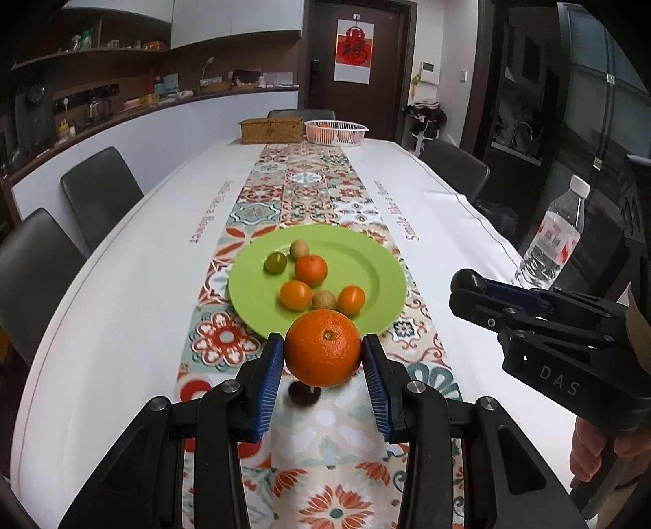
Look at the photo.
Depth to point <406, 181>, please.
A. 44.3cm B. 64.0cm
=> B.
From the camera, how far is point <511, 393>?
A. 20.5cm B. 14.5cm C. 10.3cm
=> A.
What's the z-distance of point <169, 396> from the camera?
A. 12.3cm B. 19.2cm
=> B.
depth of point <481, 348>
A. 13.1cm B. 25.3cm
=> B.
farther from camera: point <308, 67> than point <273, 200>?
A. Yes B. No
=> A.
Depth estimate for point <520, 162>, please.
A. 154.2cm B. 487.2cm C. 274.1cm
=> A.
